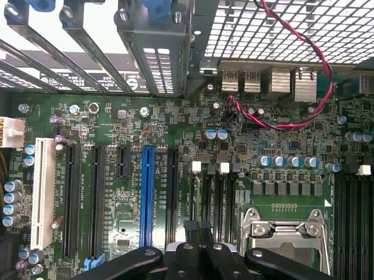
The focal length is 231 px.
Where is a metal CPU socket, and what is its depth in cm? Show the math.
Location: (283, 233)
Edges: (245, 234), (328, 242)
Apparent size = sqrt((328 - 245)^2 + (242 - 234)^2) = 83 px
Actual size ≈ 7.1 cm
Depth = focal length * actual size / apparent size = 231 * 7.1 / 83 = 19.8 cm
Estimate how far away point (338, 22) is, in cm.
11.1
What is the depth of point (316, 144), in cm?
19.9
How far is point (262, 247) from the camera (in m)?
0.187
